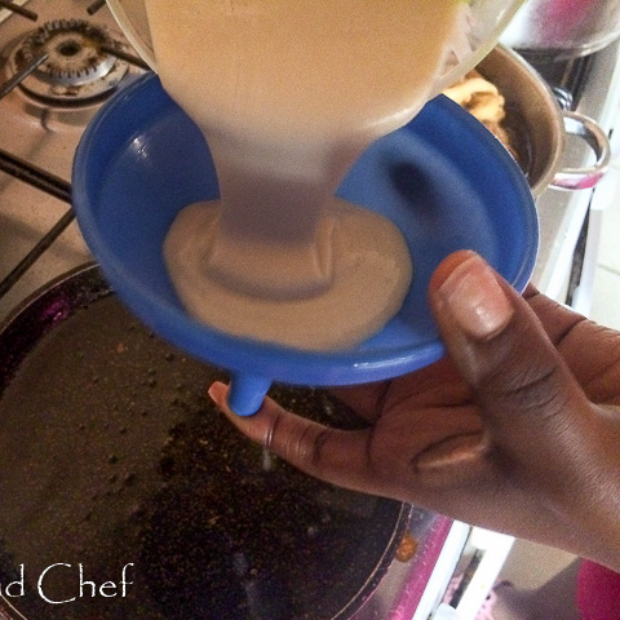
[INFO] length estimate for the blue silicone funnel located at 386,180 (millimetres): 141
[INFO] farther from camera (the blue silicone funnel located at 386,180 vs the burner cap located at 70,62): burner cap
